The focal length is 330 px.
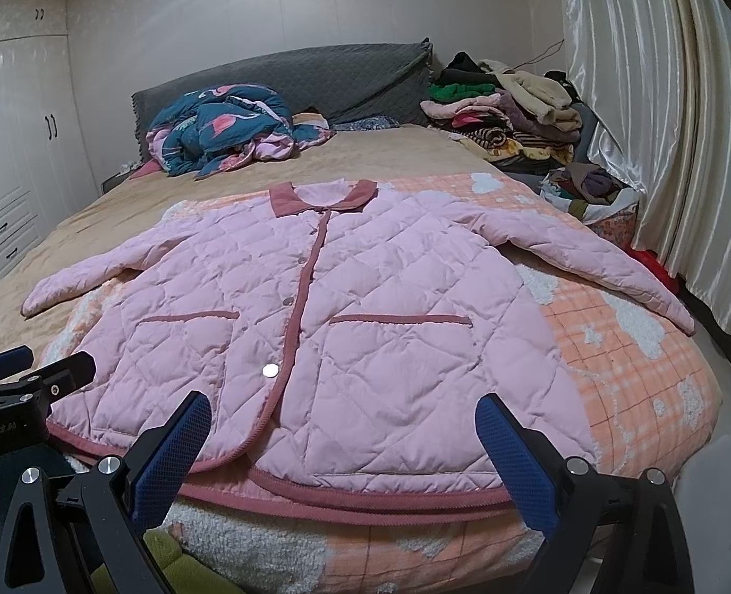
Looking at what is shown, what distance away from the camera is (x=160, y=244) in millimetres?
505

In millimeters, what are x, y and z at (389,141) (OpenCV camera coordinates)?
(122, -732, 1412)

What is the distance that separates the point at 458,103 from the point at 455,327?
66.42 inches

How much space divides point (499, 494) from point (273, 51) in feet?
8.493

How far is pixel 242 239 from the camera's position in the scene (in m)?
0.520

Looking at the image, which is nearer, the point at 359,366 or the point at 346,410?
the point at 346,410

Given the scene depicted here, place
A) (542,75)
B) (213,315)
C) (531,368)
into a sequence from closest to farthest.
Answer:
(531,368)
(213,315)
(542,75)

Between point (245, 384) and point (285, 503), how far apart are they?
0.362ft

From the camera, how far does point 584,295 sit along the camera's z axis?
0.383 meters

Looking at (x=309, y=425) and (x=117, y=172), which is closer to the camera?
(x=309, y=425)

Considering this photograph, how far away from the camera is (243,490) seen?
20.7cm

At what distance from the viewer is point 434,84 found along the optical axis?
1.774m

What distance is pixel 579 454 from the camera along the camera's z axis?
19.0 cm

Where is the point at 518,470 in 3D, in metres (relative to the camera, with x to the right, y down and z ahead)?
(0.047, 0.051, 0.080)

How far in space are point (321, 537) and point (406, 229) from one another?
0.432m

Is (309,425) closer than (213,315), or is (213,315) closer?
(309,425)

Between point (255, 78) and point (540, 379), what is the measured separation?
2.316 metres

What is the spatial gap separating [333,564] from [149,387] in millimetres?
231

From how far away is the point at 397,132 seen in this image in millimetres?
1652

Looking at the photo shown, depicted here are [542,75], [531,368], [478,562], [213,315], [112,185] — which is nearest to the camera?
[478,562]

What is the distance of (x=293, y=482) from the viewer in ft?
0.672

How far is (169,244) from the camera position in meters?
0.516

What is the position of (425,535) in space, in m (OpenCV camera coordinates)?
(0.049, 0.179, 0.196)
